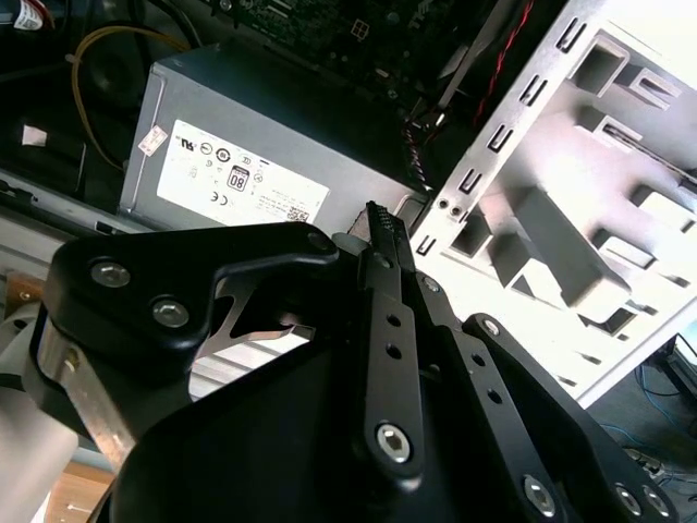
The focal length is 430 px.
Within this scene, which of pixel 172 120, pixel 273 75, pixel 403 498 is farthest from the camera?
pixel 273 75

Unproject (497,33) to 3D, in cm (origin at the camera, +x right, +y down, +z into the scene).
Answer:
(6.0, -9.0, 17.2)

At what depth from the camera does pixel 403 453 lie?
0.064m

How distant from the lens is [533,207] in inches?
14.04

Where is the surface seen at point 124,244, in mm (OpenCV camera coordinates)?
(-44, -3, 84)

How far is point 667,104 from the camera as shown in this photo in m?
0.307

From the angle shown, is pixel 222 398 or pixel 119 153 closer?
pixel 222 398

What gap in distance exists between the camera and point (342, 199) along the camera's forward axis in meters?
0.214

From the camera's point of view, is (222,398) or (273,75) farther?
(273,75)

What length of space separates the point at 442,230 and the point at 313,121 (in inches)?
3.41

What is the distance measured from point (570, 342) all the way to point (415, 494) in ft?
1.519

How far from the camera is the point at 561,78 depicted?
167 mm

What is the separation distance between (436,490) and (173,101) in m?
0.188

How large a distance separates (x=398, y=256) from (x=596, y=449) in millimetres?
74

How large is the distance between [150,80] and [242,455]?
0.180 m

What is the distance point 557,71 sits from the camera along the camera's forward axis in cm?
16.6

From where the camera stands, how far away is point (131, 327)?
0.227ft

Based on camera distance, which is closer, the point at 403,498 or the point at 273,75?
the point at 403,498

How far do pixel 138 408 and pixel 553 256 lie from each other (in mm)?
295

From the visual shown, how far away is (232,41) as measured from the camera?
0.296 metres

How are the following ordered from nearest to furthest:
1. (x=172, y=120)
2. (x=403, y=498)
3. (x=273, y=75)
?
(x=403, y=498)
(x=172, y=120)
(x=273, y=75)

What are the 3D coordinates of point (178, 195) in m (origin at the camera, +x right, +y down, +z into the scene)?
(-0.085, -0.031, 0.216)

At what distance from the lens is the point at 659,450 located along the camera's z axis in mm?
1801
